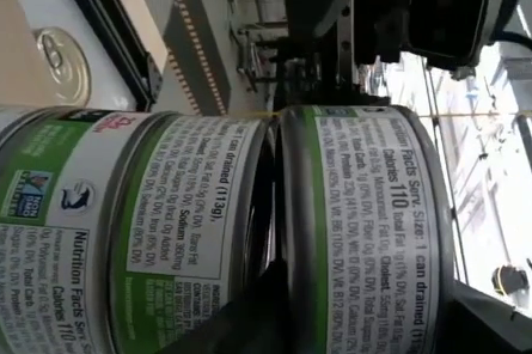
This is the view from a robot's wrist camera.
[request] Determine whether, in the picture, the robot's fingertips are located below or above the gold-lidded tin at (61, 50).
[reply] below
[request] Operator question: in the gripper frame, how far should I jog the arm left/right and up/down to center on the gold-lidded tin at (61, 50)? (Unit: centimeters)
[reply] left: 28 centimeters, up: 7 centimeters
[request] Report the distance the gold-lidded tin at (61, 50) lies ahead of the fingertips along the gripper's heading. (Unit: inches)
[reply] 13 inches
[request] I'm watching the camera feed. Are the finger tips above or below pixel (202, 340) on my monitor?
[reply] above
